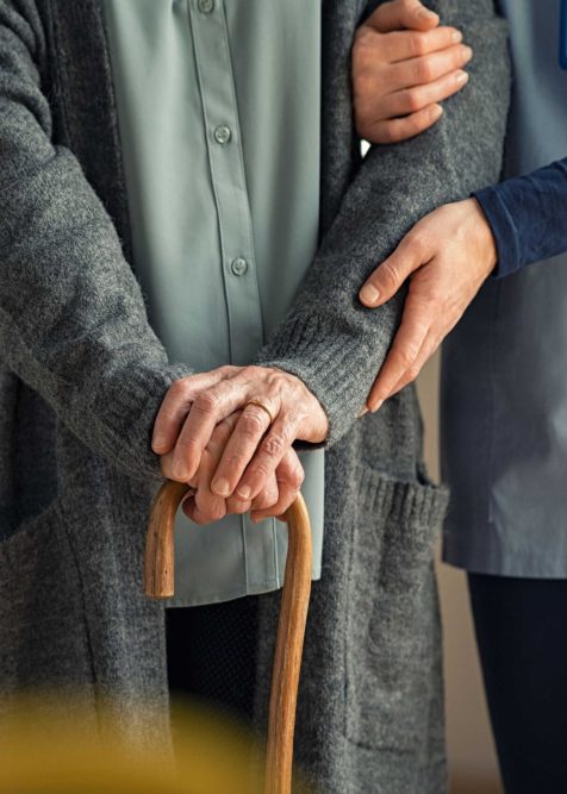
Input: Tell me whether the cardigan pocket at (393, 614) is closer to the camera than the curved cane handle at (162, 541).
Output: Nope.
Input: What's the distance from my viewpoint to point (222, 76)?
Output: 134 centimetres.
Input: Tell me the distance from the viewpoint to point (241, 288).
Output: 136 centimetres.
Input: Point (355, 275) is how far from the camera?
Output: 131 centimetres.
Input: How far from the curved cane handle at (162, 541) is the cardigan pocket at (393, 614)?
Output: 34 centimetres.
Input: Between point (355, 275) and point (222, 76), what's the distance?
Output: 18 centimetres.
